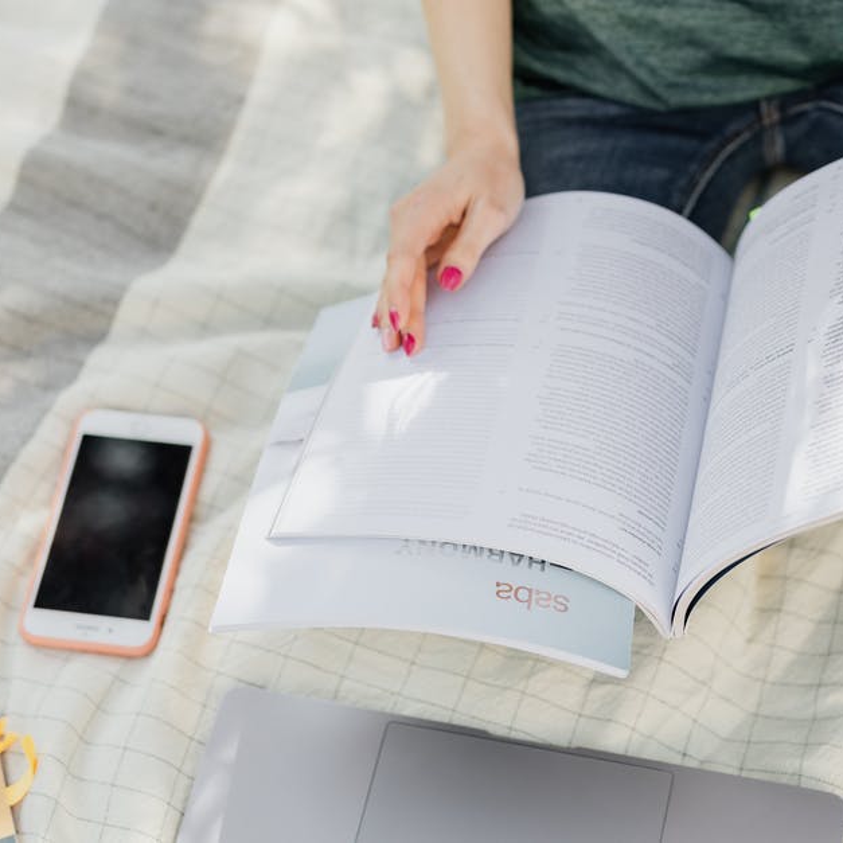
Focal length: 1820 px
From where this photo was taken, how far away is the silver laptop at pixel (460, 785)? The camera is 85.7 centimetres from the silver laptop at pixel (460, 785).
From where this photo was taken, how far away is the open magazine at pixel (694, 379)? The camera is 88.8 centimetres from the open magazine at pixel (694, 379).
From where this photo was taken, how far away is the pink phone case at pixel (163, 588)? The camera is 93.1 centimetres from the pink phone case at pixel (163, 588).
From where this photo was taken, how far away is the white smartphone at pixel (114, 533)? The camera is 94.7 centimetres from the white smartphone at pixel (114, 533).
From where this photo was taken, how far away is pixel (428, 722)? The camera is 87.9 centimetres from pixel (428, 722).
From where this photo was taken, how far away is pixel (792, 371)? The camera is 82.7 centimetres from pixel (792, 371).
